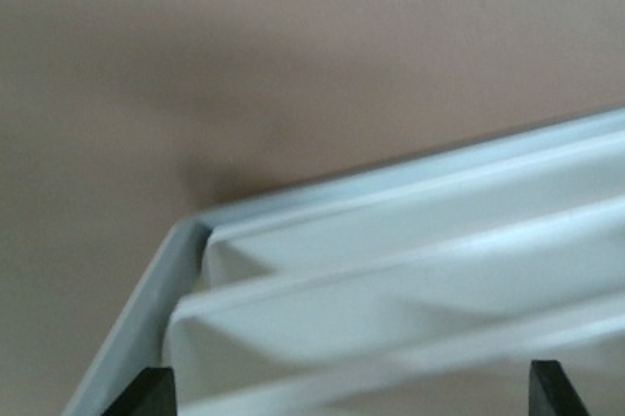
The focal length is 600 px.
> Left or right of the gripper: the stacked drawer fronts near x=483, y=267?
Right
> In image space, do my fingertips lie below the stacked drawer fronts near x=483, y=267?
Yes
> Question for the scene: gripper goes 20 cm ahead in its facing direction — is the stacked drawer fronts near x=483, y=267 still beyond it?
No
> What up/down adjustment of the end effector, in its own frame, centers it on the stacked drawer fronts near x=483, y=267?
1.0 cm up
